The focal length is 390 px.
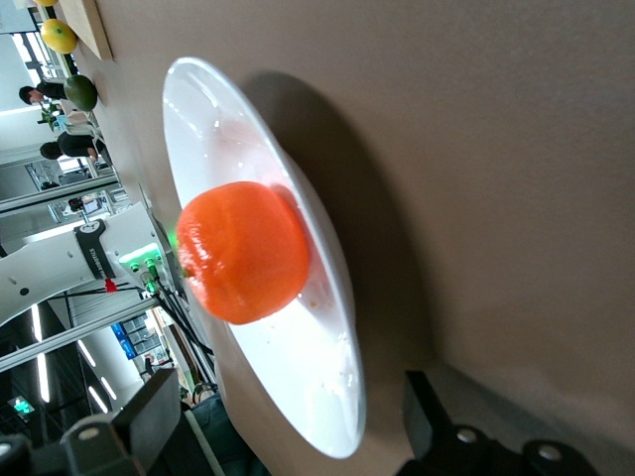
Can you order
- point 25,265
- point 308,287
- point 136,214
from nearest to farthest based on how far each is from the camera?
point 308,287, point 25,265, point 136,214

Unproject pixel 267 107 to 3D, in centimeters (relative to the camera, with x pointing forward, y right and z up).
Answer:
(19.2, -2.6, 6.6)

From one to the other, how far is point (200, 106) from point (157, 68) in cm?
19.2

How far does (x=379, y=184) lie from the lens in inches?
5.50

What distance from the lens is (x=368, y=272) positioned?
167 mm

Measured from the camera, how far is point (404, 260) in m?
0.143

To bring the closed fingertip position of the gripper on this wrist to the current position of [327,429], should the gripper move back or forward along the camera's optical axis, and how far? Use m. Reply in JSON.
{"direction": "forward", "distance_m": 0.030}

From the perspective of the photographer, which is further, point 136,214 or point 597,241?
point 136,214

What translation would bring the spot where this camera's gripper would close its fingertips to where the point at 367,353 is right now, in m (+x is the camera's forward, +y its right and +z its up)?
(0.031, 0.035, 0.002)

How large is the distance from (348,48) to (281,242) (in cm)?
8.8

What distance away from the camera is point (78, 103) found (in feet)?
2.841

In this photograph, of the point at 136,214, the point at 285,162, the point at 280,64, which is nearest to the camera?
the point at 285,162

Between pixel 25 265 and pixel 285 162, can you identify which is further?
pixel 25 265

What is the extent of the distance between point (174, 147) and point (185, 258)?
10.2cm

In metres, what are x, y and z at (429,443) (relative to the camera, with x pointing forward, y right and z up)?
(0.112, 0.032, -0.060)

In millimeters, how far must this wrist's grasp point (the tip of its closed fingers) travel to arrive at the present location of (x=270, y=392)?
119

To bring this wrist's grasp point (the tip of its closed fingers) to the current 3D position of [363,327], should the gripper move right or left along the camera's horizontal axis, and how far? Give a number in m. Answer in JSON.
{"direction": "right", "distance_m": 0.032}

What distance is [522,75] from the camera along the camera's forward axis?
0.277 ft

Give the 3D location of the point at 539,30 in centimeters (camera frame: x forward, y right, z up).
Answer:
(7.9, 4.5, 4.3)

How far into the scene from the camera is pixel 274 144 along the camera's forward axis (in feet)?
0.407

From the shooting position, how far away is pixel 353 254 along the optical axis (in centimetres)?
17.2

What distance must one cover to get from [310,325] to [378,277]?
79 mm

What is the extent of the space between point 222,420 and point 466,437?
0.704 m

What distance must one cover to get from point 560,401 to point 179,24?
11.64 inches

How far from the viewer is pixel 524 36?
0.081m

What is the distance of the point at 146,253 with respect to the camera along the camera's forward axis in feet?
2.530

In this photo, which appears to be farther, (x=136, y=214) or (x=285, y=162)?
(x=136, y=214)
